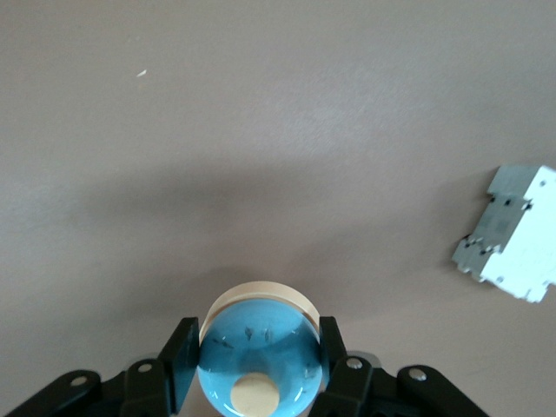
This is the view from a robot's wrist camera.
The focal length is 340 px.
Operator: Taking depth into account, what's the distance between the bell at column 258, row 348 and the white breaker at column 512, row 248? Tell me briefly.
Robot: Approximately 16.4cm.
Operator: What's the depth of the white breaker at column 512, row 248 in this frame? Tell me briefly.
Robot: That's 19.9cm.
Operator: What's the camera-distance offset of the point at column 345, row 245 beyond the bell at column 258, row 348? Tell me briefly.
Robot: 9.5cm behind.
